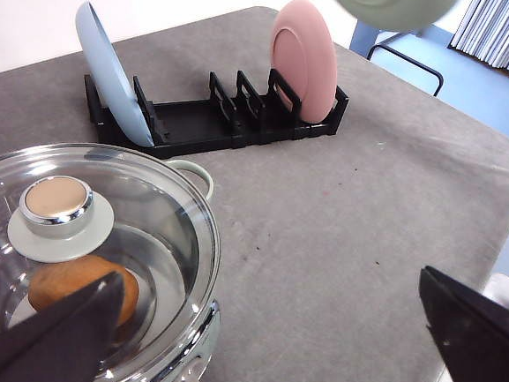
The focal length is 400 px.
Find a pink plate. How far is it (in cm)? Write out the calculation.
Pixel: (303, 50)
Edges: (283, 7), (326, 114)
Apparent size = √((326 - 283)² + (114 - 7)²) = 115 px
True size ≈ 18.3 cm
Distance from the camera = focal length × true size / apparent size = 400 × 18.3 / 115 = 63.7 cm
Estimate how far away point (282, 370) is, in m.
0.421
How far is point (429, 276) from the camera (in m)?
0.117
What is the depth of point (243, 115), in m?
0.711
